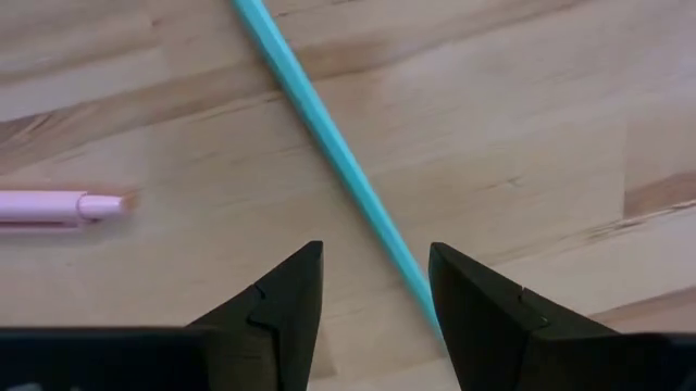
1. Gripper vs the teal pencil at (335, 151) in the camera picture: move up or move down to point straight at it?
Up
2. How far forward along the gripper's axis does the teal pencil at (335, 151) sit relative to the gripper's fingertips?
1.3cm
3. Give the end-effector-frame move to the pink pen at (60, 204), all three parts.
9.6cm to the left, 1.8cm up and 0.0cm back
4. Horizontal alignment with the teal pencil at (335, 151) requires moving which way, left or right?
Left
